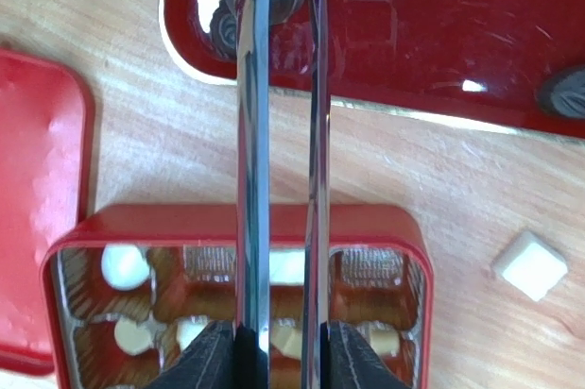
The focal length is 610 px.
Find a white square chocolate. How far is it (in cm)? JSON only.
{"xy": [530, 265], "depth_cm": 30.4}
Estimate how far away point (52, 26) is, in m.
0.30
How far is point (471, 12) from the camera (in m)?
0.28
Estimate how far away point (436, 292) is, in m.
0.33
